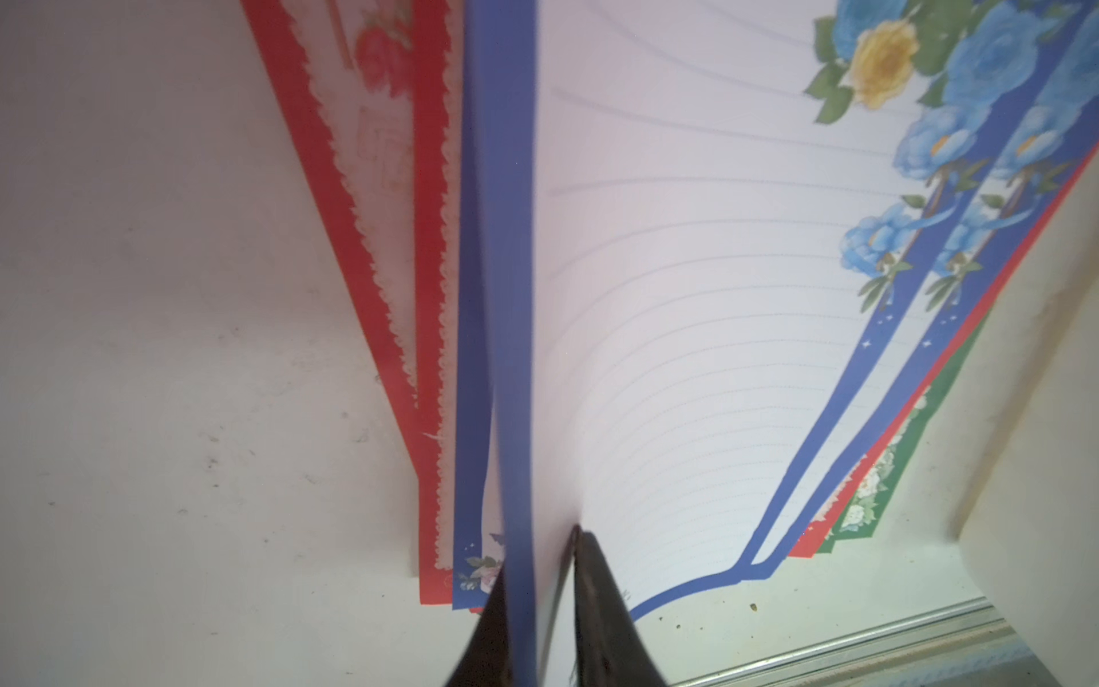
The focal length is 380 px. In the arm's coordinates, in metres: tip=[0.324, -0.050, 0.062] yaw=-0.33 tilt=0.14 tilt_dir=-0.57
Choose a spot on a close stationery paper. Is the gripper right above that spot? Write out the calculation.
Close stationery paper: pixel (769, 192)
Going straight down, the gripper lands at: (552, 555)
Offset right in the picture ≈ 0.065 m
Offset up in the picture ≈ 0.072 m
Picture right, in the arm's axes = (cos(yaw), sin(yaw)) = (cos(-0.33), sin(-0.33)) = (0.946, -0.324)
Picture up, in the arm's axes = (-sin(yaw), cos(yaw)) = (0.324, 0.946)
Move = offset right * picture right + offset up * picture up = 0.065 * (0.946, -0.324) + 0.072 * (0.324, 0.946) = (0.085, 0.047) m
Goal = tip + move = (0.324, -0.050) + (0.085, 0.047) = (0.409, -0.003) m
Distance to move = sqrt(0.085^2 + 0.047^2) = 0.097 m
Lined up (within 0.02 m)? 0.097 >= 0.02, so no
